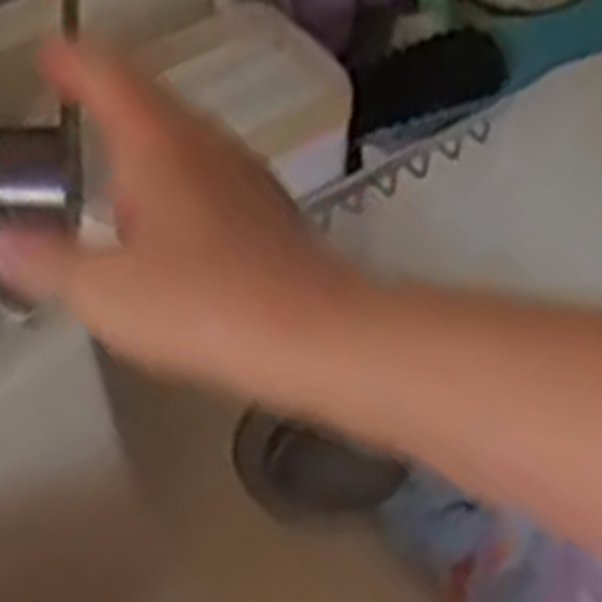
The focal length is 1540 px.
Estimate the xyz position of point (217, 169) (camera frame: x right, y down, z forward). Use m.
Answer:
(-0.024, -0.038, 0.444)

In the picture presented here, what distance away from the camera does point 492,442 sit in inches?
15.57

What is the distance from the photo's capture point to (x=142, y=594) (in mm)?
830

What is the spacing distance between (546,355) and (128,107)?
14.8 cm

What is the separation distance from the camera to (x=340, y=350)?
0.410 m

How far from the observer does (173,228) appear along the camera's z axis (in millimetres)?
428

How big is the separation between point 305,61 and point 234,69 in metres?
0.036

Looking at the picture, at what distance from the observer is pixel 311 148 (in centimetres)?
67.9

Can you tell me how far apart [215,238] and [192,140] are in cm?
3.8

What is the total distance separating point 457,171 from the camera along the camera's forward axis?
0.783 metres

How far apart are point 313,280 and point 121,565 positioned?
1.456 feet

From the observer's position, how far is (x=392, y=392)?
0.406 meters

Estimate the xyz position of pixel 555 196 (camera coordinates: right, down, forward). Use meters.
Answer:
(0.126, -0.052, 0.757)

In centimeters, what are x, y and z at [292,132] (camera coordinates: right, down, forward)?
(-0.3, -7.4, 68.0)

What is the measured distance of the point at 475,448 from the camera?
15.70 inches

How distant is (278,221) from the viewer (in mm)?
440
